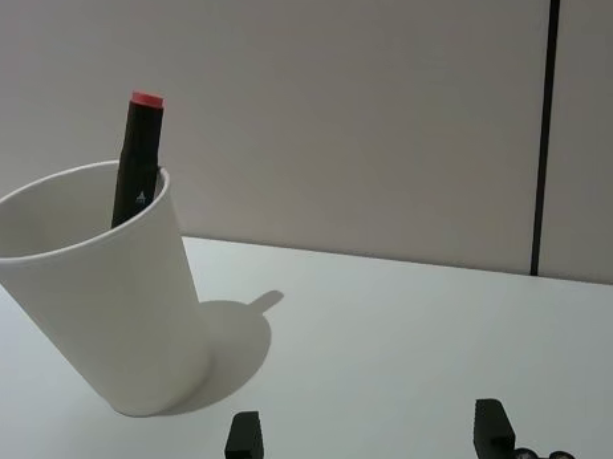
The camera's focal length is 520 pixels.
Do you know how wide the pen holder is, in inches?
3.2 inches.
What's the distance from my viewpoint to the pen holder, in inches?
9.0 inches.
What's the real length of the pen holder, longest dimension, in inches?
5.4 inches.
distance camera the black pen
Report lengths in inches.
9.6 inches.
